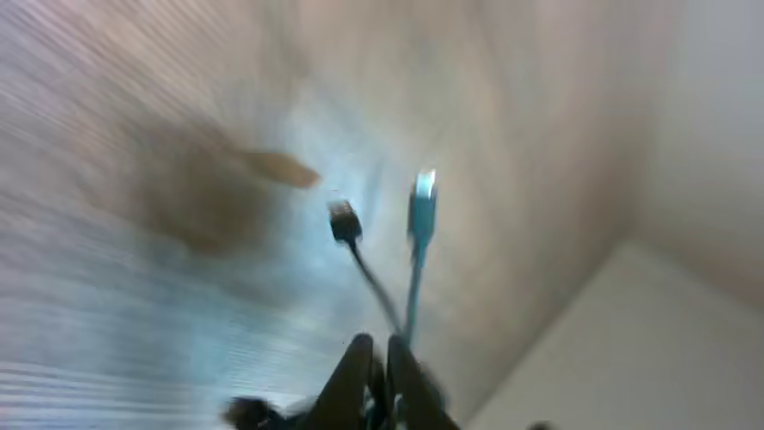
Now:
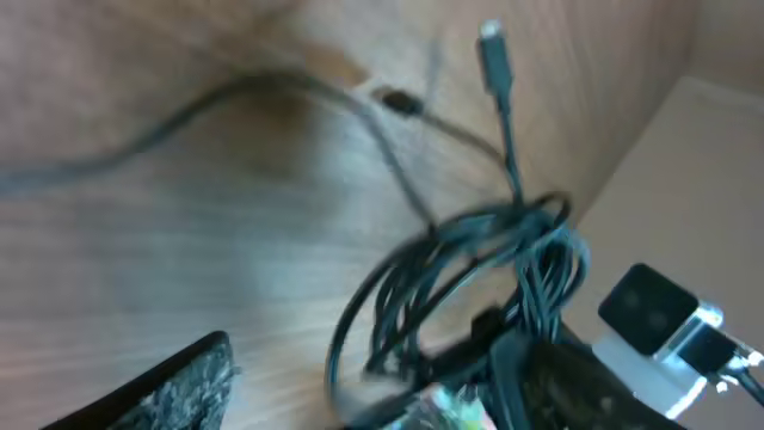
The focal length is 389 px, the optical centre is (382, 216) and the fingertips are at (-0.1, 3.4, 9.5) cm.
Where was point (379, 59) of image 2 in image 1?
[330, 167]
